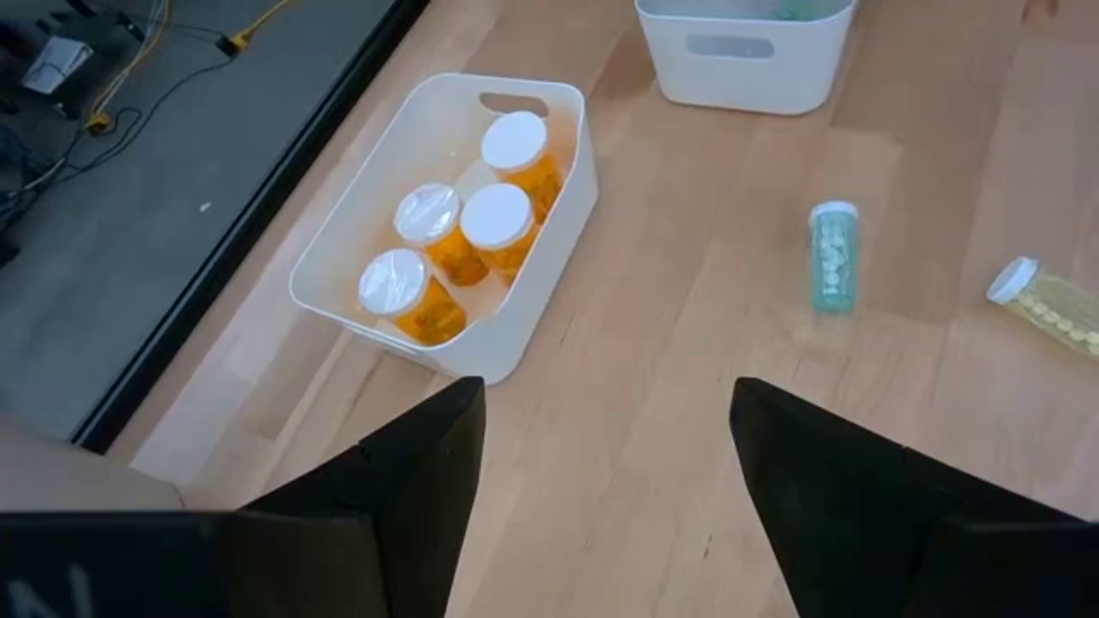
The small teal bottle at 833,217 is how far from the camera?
Roughly 13.1 in
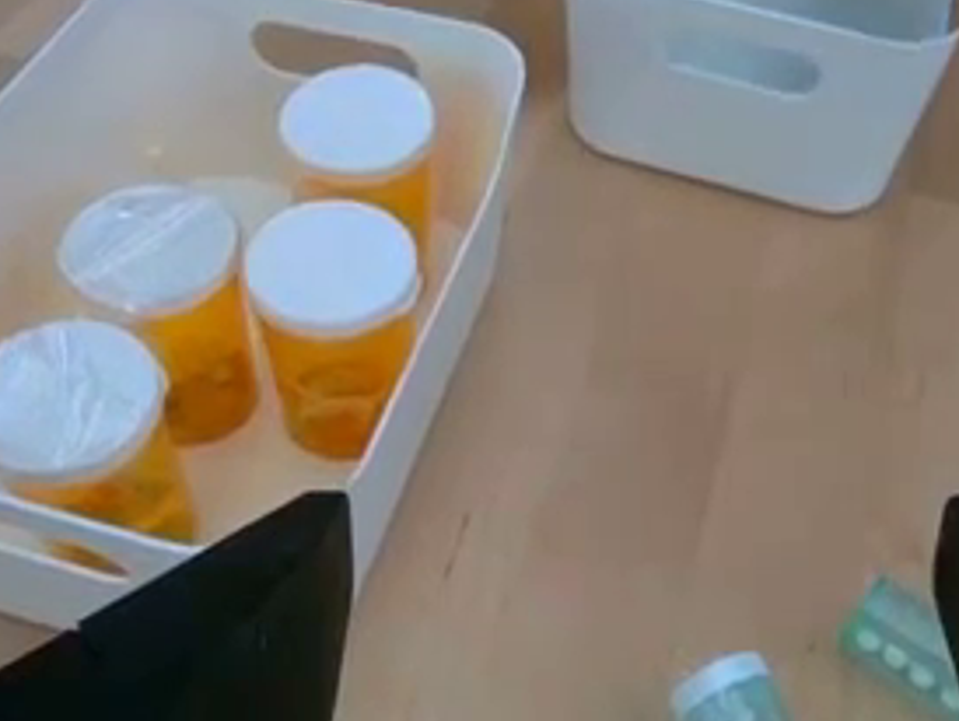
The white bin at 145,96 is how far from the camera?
Roughly 14.7 in
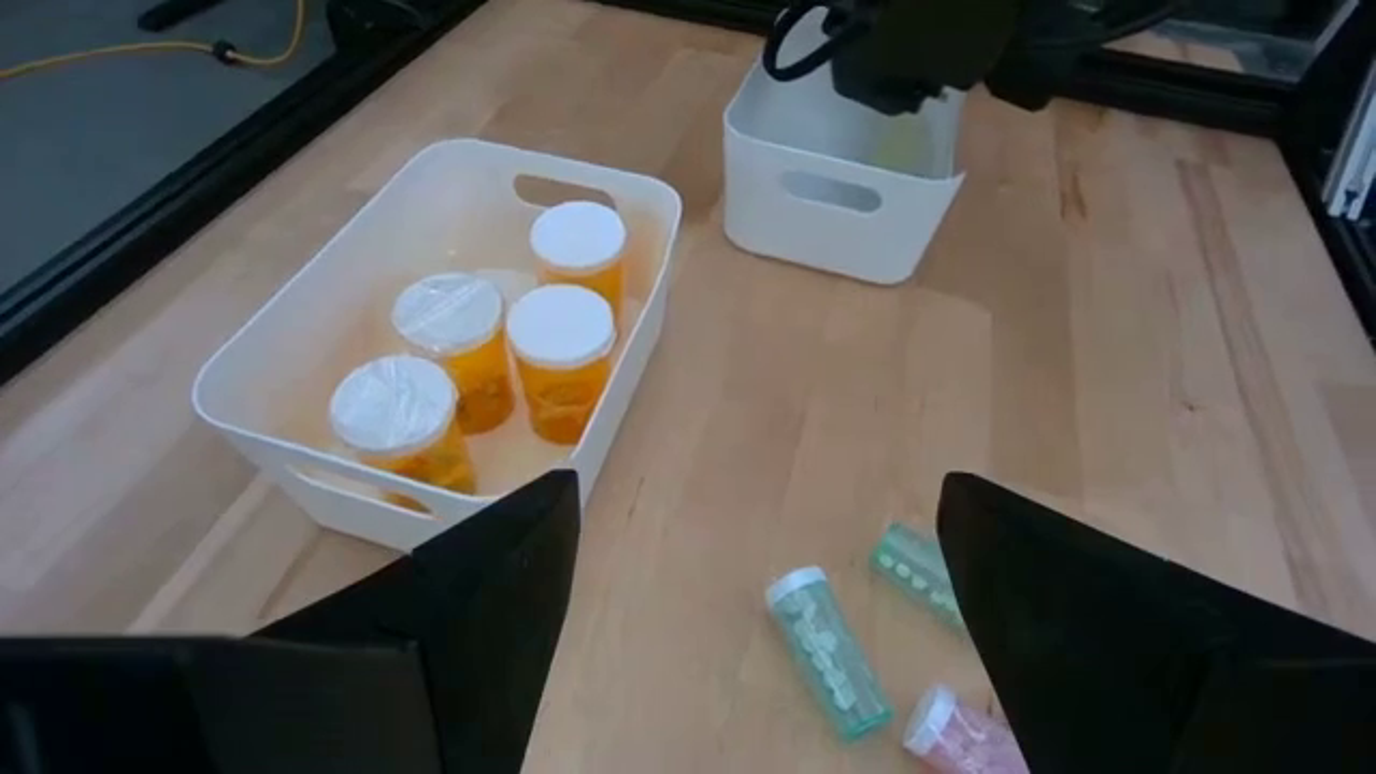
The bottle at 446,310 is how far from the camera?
Roughly 11.6 in
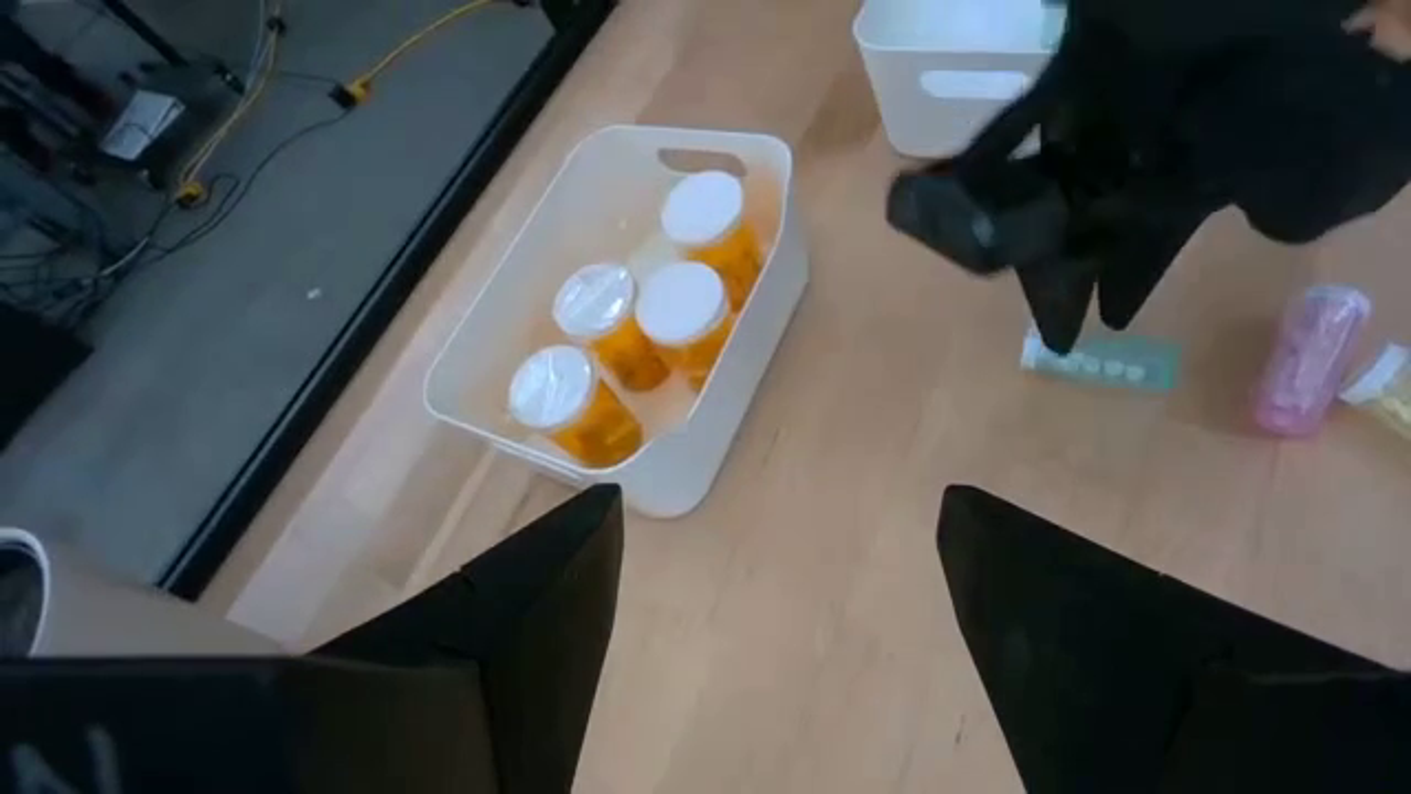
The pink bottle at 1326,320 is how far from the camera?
Roughly 11.6 in
